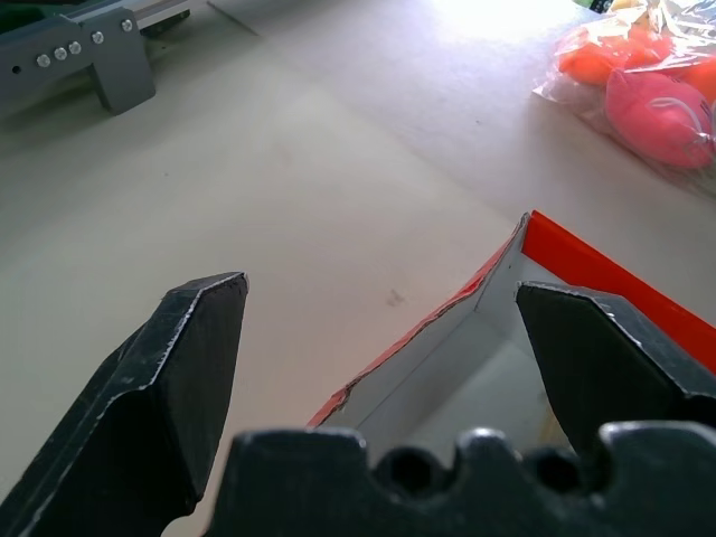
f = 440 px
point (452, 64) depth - 0.414 m.
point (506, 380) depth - 0.231 m.
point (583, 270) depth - 0.194 m.
